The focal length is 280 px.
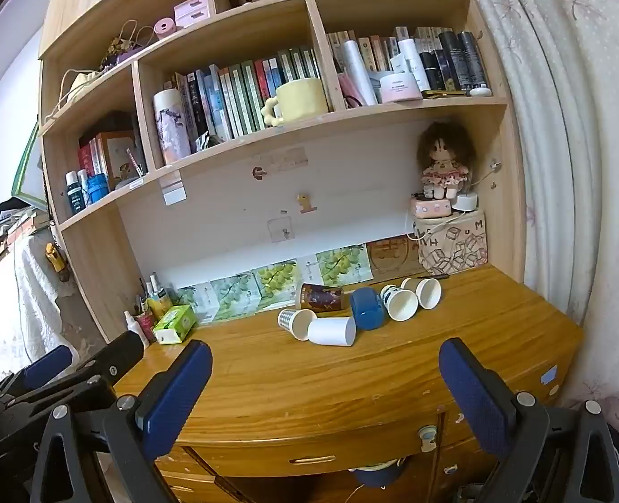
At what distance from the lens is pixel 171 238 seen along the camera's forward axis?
2.749 ft

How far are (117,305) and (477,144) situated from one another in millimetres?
1144

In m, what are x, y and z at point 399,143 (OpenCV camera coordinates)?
(0.257, -0.317, 0.737)

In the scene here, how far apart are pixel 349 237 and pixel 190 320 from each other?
0.56m

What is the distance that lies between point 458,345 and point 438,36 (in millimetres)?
682

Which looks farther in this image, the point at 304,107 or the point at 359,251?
the point at 359,251

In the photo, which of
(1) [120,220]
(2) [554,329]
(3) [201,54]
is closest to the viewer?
(2) [554,329]

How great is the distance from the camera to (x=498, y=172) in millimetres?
545

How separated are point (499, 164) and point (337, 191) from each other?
17.91 inches

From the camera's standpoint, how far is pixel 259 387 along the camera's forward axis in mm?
494

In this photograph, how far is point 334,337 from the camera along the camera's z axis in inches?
21.19

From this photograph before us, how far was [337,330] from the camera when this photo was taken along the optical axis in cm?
53.6

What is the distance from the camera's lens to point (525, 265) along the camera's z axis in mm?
537

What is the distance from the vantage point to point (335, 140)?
741mm

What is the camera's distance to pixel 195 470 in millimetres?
432

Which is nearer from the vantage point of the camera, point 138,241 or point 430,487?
point 430,487

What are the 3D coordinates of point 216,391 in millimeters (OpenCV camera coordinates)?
(-198, 288, 503)

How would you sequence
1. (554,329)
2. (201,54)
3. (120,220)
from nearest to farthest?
(554,329) < (201,54) < (120,220)

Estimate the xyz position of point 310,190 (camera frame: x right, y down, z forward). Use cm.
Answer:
(0.3, -17.6, 78.9)

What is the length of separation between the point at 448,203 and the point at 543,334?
16.80 inches

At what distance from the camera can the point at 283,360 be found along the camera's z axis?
1.838 feet

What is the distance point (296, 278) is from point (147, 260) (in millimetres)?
535

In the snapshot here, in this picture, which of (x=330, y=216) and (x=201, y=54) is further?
(x=330, y=216)
